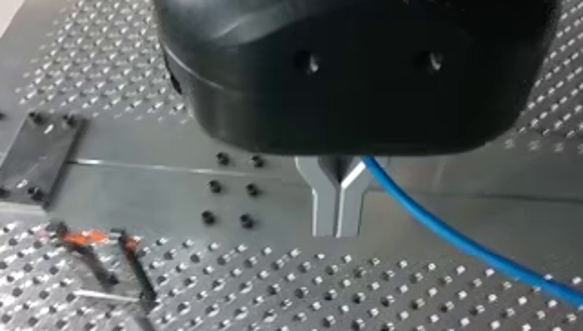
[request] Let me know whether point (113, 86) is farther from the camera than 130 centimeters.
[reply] nope
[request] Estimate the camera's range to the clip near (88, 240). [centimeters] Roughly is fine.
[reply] The depth is 23 centimeters.
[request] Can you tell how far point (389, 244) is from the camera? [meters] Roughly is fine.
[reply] I'd estimate 0.41 meters.
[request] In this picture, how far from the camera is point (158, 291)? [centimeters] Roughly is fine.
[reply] About 39 centimeters from the camera.
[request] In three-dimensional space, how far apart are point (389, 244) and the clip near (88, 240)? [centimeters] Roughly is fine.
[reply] It comes to 24 centimeters.
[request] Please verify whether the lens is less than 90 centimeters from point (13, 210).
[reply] yep
